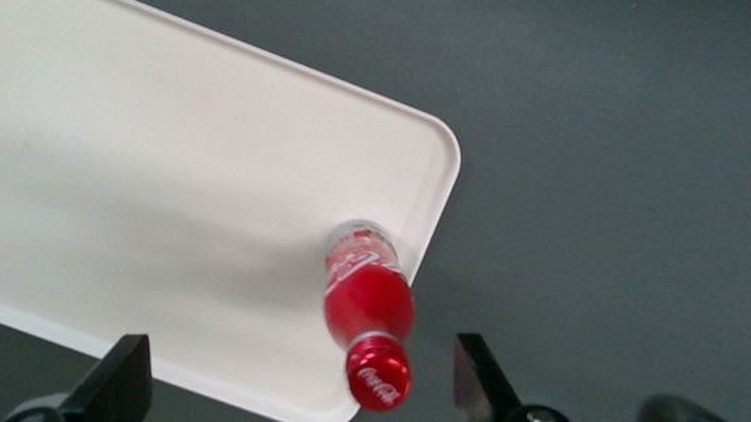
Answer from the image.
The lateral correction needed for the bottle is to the right.
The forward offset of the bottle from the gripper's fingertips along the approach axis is 9.8 centimeters.
